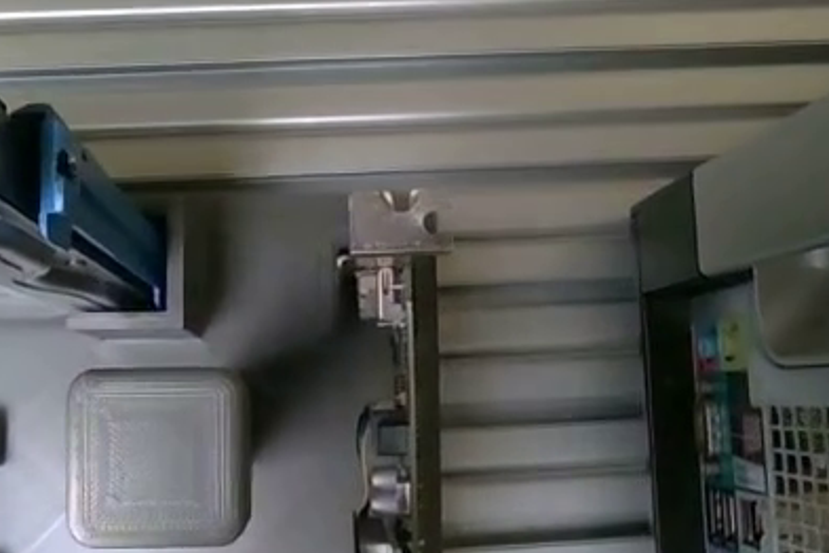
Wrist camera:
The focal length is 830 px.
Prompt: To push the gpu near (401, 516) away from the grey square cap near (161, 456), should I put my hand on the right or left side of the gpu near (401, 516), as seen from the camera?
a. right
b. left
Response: b. left

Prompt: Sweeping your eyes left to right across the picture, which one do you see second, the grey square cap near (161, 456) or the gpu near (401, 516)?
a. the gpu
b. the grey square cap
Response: a. the gpu

